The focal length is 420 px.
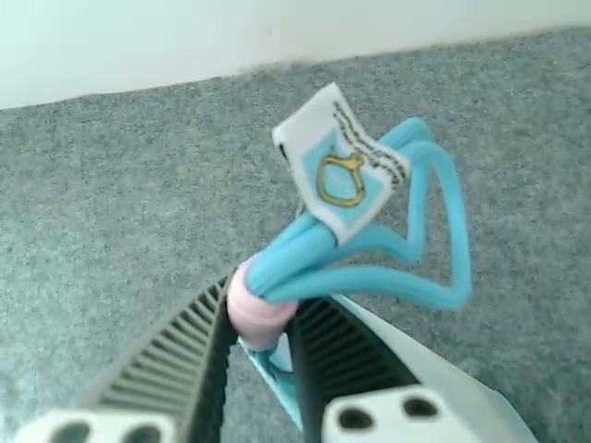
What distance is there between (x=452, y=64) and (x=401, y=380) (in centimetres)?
26.4

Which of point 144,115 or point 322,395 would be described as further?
point 144,115

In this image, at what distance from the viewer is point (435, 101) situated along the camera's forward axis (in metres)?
0.283

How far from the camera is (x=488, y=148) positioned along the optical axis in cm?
27.4

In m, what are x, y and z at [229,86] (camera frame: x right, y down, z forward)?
(-0.046, -0.099, 0.297)

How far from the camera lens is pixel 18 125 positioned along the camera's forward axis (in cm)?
30.5

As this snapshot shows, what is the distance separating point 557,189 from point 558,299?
0.227 feet

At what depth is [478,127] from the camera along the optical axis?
10.90 inches

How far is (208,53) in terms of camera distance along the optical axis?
304 mm

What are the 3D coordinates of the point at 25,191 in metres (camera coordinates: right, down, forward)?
(-0.188, -0.024, 0.292)

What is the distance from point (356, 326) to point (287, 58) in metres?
0.246

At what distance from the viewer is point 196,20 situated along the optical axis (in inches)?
12.00

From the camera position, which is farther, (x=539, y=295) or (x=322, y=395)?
(x=539, y=295)

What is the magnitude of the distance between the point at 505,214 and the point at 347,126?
8.18 inches

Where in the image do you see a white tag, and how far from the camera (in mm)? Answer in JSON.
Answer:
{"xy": [341, 168], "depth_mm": 94}

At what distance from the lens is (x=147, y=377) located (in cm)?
8.5

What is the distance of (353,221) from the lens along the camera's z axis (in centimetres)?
9.4

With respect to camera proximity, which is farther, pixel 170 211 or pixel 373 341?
pixel 170 211
